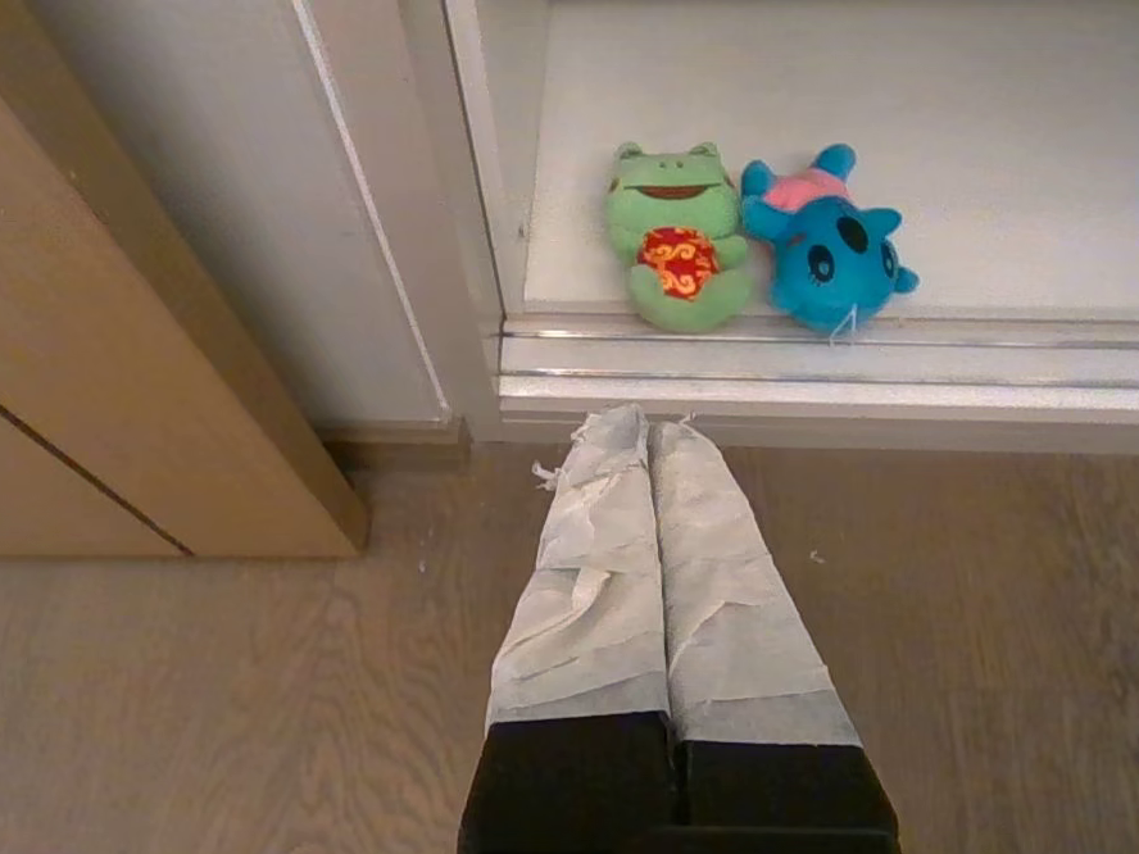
[request] To push the teal-blue plush toy closer to the green frog plush, which way in the camera image should the gripper shove it, left or right?
[reply] left
[request] If the image were rotated by 180 degrees, would the teal-blue plush toy lie to the right or left of the green frog plush?
[reply] left
